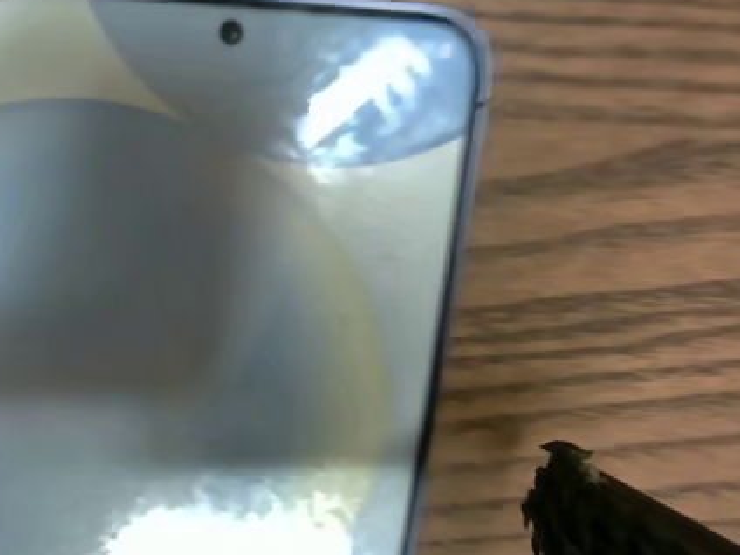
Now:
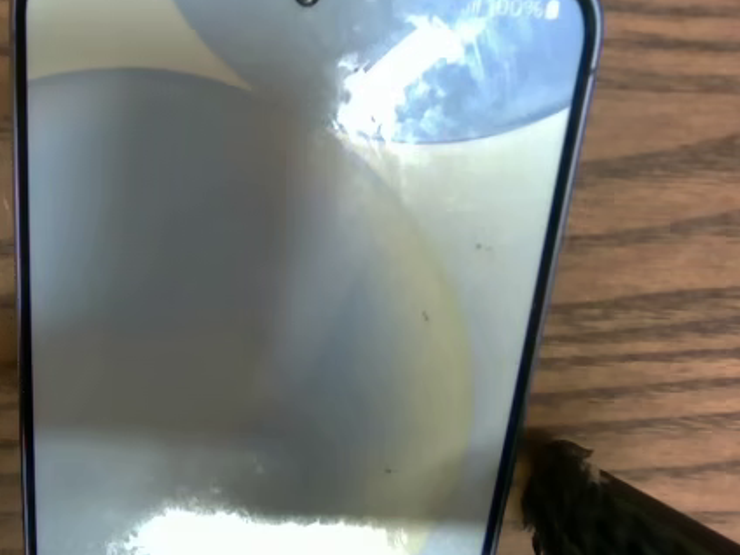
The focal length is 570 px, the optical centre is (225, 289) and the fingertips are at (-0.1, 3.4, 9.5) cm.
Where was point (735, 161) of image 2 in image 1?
[612, 182]
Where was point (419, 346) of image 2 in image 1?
[339, 346]
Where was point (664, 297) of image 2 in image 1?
[558, 301]
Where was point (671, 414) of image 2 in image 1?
[569, 405]
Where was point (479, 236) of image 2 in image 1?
[389, 248]
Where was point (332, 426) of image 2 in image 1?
[264, 421]
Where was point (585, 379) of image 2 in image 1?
[495, 376]
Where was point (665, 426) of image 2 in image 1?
[563, 416]
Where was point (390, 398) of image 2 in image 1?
[315, 394]
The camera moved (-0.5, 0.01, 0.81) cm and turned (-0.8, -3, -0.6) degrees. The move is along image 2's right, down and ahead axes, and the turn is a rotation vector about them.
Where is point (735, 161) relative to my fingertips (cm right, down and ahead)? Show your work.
In image 1: (612, 182)
Lens distortion: small
With the camera's turn undone = (612, 182) rotated by (0.8, 3, 0.6) degrees = (660, 174)
Shift in x = 660 − 735 = -75 px
Pixels from centre = 660 − 225 = 435 px
Depth = (focal length × move right − pixels from centre × move ahead) ÷ shift = (570 × (-0.5) − 435 × 0.81) ÷ (-75) = (-285 − 352.35) ÷ (-75) = -637.35 ÷ (-75) = 8.5 cm
Right of the camera = (x − centre x) × depth ÷ focal length = (735 − 225) × 8.5 ÷ 570 = 7.6 cm
Down from the camera = (y − centre y) × depth ÷ focal length = (161 − 289) × 8.5 ÷ 570 = -1.9 cm
From the fingertips = (right, down, depth) − fingertips = (7.6, -1.9, 8.5) − (-0.1, 3.4, 9.5) = (7.7, -5.3, -1.0) cm
Would closing now pinch that exact spot? no
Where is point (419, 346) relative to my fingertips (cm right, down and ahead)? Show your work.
In image 1: (339, 346)
Lens distortion: small
With the camera's turn undone = (339, 346) rotated by (0.8, 3, 0.6) degrees = (370, 340)
Shift in x = 370 − 419 = -49 px
Pixels from centre = 370 − 225 = 145 px
Depth = (focal length × move right − pixels from centre × move ahead) ÷ shift = (570 × (-0.5) − 145 × 0.81) ÷ (-49) = (-285 − 117.45) ÷ (-49) = -402.45 ÷ (-49) = 8.2 cm
Right of the camera = (x − centre x) × depth ÷ focal length = (419 − 225) × 8.2 ÷ 570 = 2.8 cm
Down from the camera = (y − centre y) × depth ÷ focal length = (346 − 289) × 8.2 ÷ 570 = 0.8 cm
From the fingertips = (right, down, depth) − fingertips = (2.8, 0.8, 8.2) − (-0.1, 3.4, 9.5) = (2.9, -2.6, -1.3) cm
Would closing now pinch that exact spot? no
